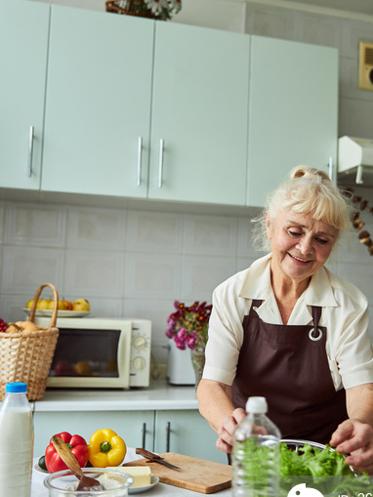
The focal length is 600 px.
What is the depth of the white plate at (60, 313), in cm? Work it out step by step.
Endpoints: (24, 312), (88, 315)
Real size: about 25.9 cm
Apparent size = sqrt((88 - 24)^2 + (315 - 312)^2) = 64 px
Distance = focal length * real size / apparent size = 600 * 25.9 / 64 = 242.8 cm
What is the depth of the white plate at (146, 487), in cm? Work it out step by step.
Endpoints: (129, 494), (158, 477)
Real size: about 7.0 cm
Apparent size = sqrt((158 - 129)^2 + (494 - 477)^2) = 34 px
Distance = focal length * real size / apparent size = 600 * 7.0 / 34 = 123.5 cm
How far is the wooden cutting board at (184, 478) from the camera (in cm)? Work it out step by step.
Endpoints: (125, 463), (231, 485)
Real size: about 24.2 cm
Apparent size = sqrt((231 - 125)^2 + (485 - 463)^2) = 108 px
Distance = focal length * real size / apparent size = 600 * 24.2 / 108 = 134.4 cm
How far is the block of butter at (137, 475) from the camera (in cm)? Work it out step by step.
Endpoints: (104, 469), (150, 469)
Real size: about 9.5 cm
Apparent size = 150 - 104 = 46 px
Distance = focal length * real size / apparent size = 600 * 9.5 / 46 = 123.9 cm
